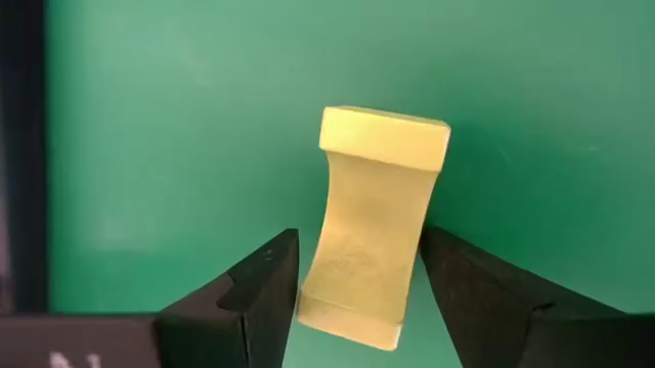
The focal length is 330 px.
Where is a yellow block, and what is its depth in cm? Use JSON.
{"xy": [370, 227], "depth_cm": 8.9}
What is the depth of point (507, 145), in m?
0.090
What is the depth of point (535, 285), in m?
0.066
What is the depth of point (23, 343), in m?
0.036
